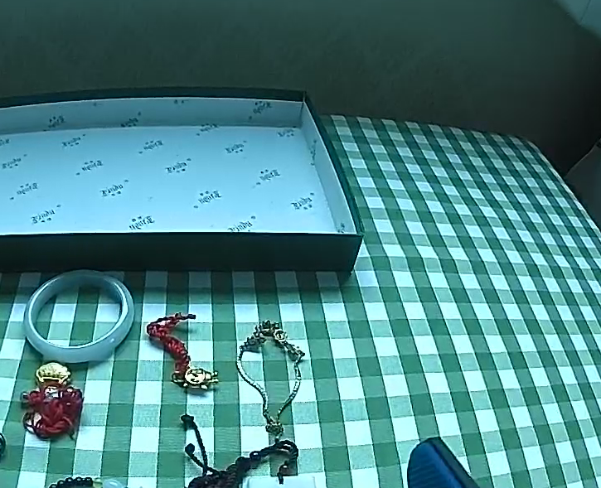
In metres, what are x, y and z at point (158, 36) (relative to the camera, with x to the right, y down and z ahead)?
(-0.165, -0.264, 0.586)

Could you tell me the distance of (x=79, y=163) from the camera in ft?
1.34

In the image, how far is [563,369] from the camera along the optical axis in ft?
1.08

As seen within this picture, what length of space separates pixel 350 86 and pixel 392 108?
7.6 cm

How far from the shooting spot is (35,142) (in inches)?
16.73

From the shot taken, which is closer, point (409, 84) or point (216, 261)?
point (216, 261)

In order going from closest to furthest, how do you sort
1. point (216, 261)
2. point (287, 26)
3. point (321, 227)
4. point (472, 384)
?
point (472, 384) → point (216, 261) → point (321, 227) → point (287, 26)

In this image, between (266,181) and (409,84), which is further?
(409,84)

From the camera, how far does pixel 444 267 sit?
382 millimetres

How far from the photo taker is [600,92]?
73.0 cm

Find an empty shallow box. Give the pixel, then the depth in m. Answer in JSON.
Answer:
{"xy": [130, 181], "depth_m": 0.397}

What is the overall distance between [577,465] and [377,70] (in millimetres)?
548

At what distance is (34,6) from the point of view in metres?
0.52

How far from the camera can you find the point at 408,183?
1.510 feet

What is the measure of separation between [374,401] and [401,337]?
5.5cm

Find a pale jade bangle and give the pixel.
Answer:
(78, 326)

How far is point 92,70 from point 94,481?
1.776ft

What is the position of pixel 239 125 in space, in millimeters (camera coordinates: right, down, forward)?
(-57, -116, 488)

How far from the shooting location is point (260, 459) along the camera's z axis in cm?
24.3

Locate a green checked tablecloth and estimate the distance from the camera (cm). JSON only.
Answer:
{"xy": [487, 330], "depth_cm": 34.2}
